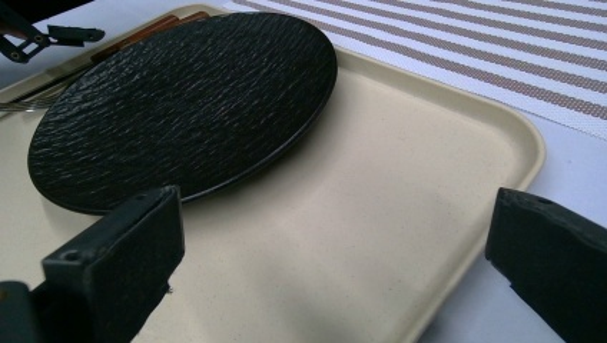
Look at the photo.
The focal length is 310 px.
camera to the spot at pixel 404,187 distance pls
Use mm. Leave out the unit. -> 157
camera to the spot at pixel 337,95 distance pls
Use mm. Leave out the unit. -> 213
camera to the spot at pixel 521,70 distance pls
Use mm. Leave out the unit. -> 202
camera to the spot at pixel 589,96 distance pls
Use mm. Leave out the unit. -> 178
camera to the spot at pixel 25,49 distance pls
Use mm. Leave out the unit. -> 268
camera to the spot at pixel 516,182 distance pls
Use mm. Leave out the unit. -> 146
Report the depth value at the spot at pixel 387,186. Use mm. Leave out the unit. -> 159
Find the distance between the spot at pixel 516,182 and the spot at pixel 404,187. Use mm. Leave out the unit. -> 51
